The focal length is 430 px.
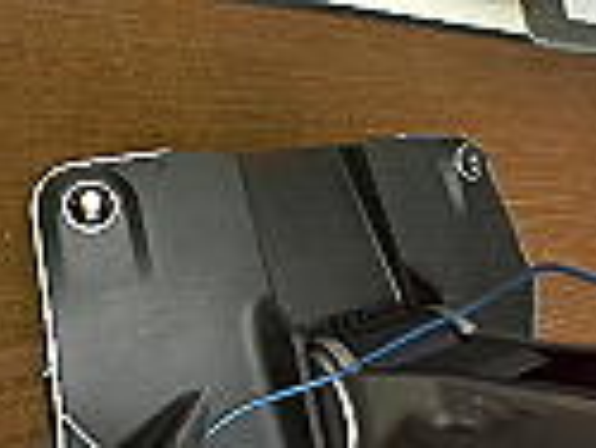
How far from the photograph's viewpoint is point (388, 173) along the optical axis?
0.608 metres

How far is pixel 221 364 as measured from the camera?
0.439 meters

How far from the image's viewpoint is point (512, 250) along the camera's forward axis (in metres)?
0.673

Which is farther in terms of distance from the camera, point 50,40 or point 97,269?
point 50,40

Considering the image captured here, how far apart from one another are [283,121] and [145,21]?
0.336m

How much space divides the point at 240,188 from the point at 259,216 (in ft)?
0.186

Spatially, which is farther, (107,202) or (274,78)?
(274,78)

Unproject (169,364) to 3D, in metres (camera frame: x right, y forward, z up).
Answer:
(-0.128, 0.424, -0.140)

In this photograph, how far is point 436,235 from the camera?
0.612 m

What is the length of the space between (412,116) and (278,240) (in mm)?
402

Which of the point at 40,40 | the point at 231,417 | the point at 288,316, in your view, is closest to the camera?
the point at 231,417

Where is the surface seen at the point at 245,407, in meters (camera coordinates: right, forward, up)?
(-0.050, 0.409, -0.174)

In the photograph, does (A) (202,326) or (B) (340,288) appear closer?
(A) (202,326)

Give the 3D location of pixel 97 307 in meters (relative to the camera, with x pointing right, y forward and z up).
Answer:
(-0.196, 0.414, -0.082)

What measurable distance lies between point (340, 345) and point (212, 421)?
0.144m

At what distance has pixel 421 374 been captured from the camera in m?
0.347

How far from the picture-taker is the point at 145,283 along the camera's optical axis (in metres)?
0.436

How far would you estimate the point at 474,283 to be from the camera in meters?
0.621

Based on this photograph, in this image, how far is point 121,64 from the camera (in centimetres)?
70.4

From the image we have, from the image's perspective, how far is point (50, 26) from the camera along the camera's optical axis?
69.5 cm

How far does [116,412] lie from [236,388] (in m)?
0.114

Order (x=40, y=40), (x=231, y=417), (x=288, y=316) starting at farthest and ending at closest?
(x=40, y=40) → (x=288, y=316) → (x=231, y=417)

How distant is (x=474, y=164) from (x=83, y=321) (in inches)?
22.79
